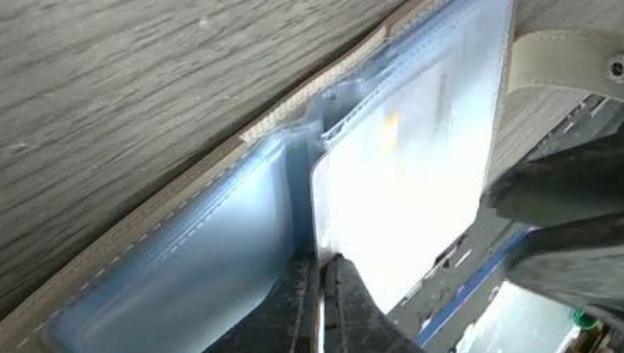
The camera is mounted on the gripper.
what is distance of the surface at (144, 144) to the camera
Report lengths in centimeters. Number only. 10.0
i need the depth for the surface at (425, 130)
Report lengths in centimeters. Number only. 16.5
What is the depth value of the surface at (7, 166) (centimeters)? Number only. 8.4
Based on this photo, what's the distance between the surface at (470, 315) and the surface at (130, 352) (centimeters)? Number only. 22.7
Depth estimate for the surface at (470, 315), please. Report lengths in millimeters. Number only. 305
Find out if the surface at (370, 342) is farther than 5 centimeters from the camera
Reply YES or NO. YES
